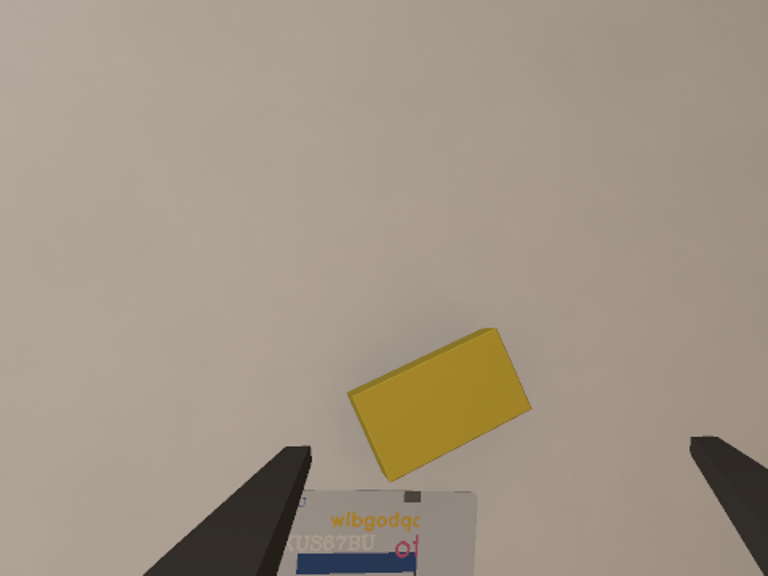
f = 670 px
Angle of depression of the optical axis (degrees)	80°
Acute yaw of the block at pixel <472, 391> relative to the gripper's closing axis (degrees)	23°
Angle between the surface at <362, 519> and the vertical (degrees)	90°
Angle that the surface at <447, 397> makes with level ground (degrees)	0°
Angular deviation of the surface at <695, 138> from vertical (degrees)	90°
